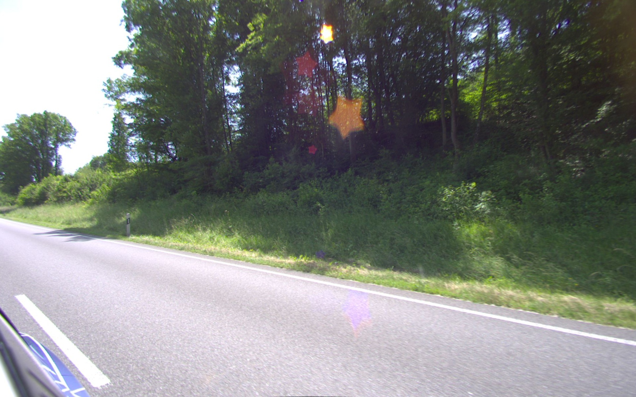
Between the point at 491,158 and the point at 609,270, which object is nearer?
the point at 609,270

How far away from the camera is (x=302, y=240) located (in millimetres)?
12138

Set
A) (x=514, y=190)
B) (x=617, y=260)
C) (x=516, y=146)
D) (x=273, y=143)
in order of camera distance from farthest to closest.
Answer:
(x=273, y=143) → (x=516, y=146) → (x=514, y=190) → (x=617, y=260)

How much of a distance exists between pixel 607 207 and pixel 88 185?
53.7 metres

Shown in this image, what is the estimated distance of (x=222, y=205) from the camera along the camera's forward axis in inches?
855

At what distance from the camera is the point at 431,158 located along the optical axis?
21512 mm

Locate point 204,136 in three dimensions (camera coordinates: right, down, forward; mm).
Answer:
(-9854, -5449, 30131)

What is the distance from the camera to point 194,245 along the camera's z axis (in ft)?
38.2

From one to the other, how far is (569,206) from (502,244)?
99.3 inches

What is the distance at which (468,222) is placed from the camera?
1023 centimetres

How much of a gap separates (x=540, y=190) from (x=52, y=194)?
209 feet

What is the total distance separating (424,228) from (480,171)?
6190 mm

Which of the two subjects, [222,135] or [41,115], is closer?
[222,135]

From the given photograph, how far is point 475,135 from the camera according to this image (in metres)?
24.1

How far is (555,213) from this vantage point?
899cm

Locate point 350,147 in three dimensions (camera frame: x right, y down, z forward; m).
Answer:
(2.47, -3.25, 21.97)

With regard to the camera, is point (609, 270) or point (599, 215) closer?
point (609, 270)

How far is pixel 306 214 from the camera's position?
562 inches

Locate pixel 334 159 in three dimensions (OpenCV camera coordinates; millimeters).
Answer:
(1770, -3005, 26964)

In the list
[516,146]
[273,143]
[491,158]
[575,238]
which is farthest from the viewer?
[273,143]

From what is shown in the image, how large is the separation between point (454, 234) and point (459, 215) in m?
1.28

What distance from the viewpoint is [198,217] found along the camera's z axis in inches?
813

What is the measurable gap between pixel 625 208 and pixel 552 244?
2.60m
